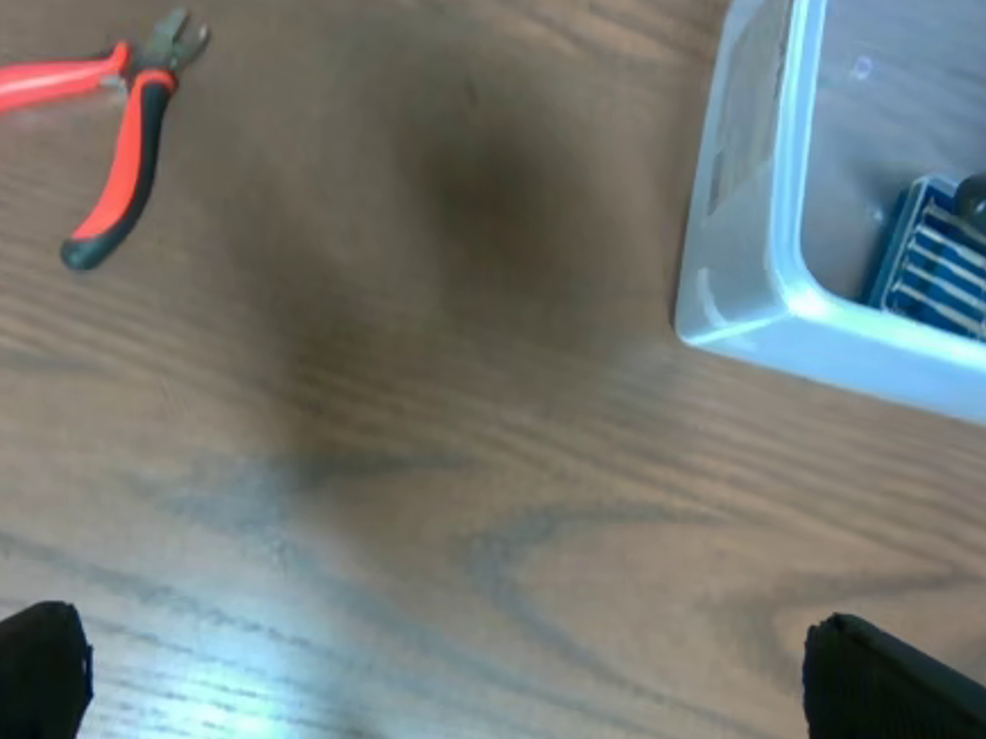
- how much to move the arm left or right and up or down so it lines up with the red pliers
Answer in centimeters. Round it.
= left: 16; up: 5
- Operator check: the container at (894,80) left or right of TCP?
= right
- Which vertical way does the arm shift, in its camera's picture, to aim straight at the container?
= up
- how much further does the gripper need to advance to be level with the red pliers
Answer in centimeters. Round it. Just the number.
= 22
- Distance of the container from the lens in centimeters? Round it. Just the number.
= 33
